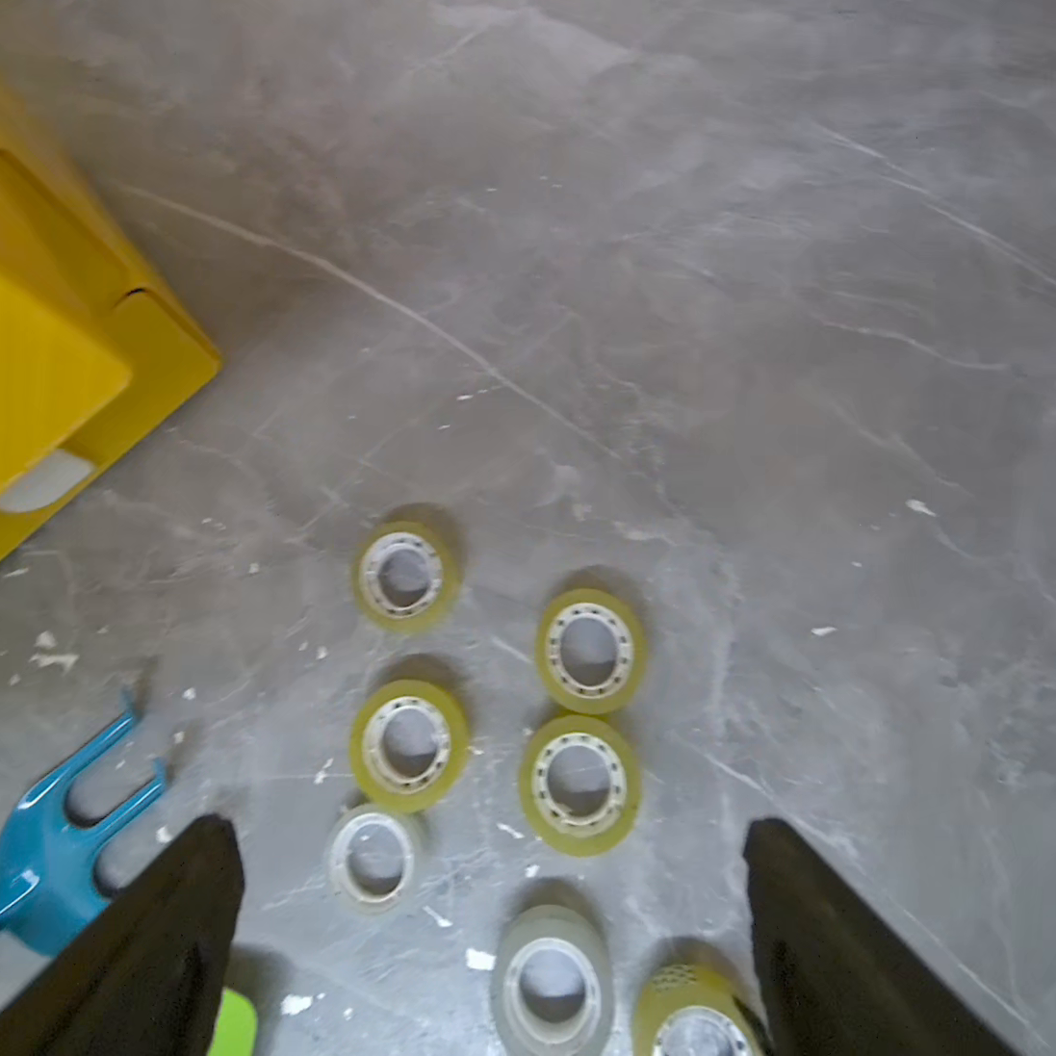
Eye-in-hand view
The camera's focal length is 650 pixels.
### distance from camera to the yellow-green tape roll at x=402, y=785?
26.9 centimetres.

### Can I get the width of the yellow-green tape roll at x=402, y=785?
4.9 centimetres.

